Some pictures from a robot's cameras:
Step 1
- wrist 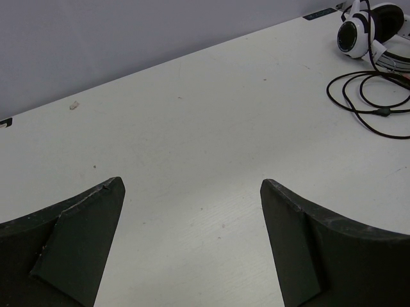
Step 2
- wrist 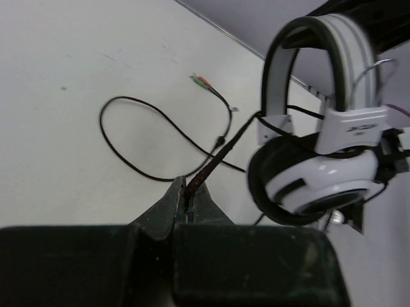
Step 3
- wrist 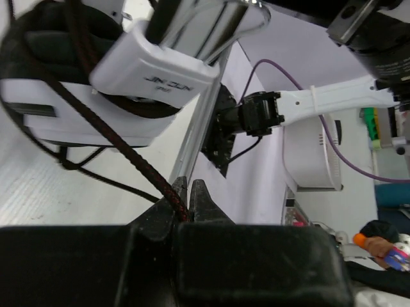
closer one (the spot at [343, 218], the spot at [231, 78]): The spot at [231, 78].
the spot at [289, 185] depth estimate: 0.93m.
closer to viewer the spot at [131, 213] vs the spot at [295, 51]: The spot at [131, 213].
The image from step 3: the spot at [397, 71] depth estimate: 0.18m.
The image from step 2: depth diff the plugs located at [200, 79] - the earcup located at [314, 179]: 0.33m.
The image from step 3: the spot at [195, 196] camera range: 0.11m.
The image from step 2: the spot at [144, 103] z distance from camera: 0.46m.
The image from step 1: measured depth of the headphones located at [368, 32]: 0.54m.
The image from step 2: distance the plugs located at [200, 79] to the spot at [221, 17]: 0.26m.
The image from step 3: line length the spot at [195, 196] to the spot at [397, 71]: 0.18m.
